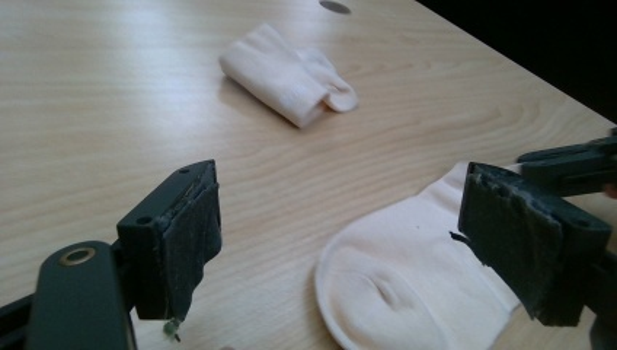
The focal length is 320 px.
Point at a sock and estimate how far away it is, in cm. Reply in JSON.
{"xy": [290, 76], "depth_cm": 22.6}
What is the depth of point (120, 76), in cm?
21.4
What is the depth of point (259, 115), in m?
0.224
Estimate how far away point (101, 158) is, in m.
0.162
